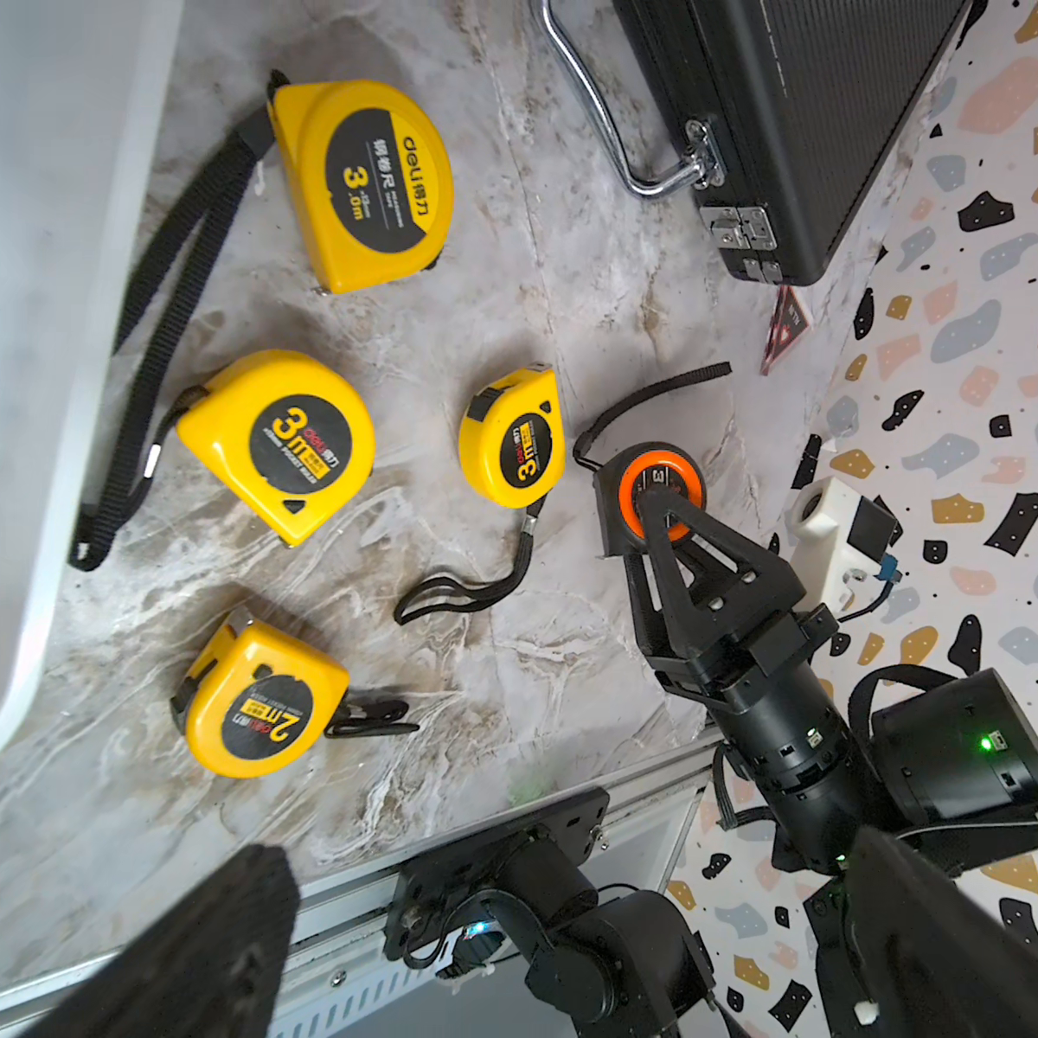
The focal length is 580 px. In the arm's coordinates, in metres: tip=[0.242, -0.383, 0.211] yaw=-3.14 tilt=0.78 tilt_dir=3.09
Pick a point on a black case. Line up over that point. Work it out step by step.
Black case: at (804, 77)
Going straight down, the gripper lands at: (206, 492)
Error right in the picture ≈ 0.262 m
Error up in the picture ≈ 0.135 m
Picture right, in the arm's axes = (cos(yaw), sin(yaw)) = (cos(-3.14), sin(-3.14)) = (-1.000, -0.002)
Picture up, in the arm's axes = (-sin(yaw), cos(yaw)) = (0.002, -1.000)
Move = error right * picture right + error up * picture up = 0.262 * (-1.000, -0.002) + 0.135 * (0.002, -1.000) = (-0.262, -0.136) m
Goal = tip + move = (0.242, -0.383) + (-0.262, -0.136) = (-0.020, -0.519) m
Distance to move = sqrt((-0.262)^2 + (-0.136)^2) = 0.295 m
Lined up already (within 0.02 m)? 0.295 >= 0.02, so no
